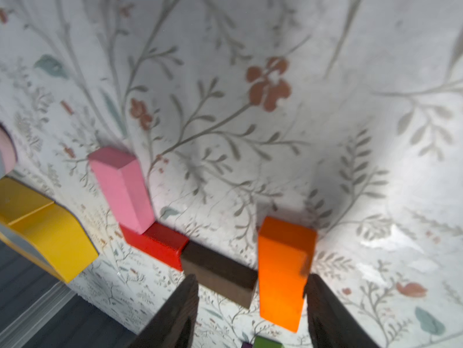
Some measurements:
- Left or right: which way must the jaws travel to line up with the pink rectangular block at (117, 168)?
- Left
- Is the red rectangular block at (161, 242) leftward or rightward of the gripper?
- Left
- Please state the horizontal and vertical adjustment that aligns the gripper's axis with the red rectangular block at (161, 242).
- Left by 3.0 inches, down by 1.1 inches
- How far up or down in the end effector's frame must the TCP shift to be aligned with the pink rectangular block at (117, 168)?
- Up by 1.4 inches
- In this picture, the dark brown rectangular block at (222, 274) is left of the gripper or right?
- Left
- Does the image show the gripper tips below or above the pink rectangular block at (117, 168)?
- Below
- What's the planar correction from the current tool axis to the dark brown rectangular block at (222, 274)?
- Left by 1.0 inches, down by 1.5 inches
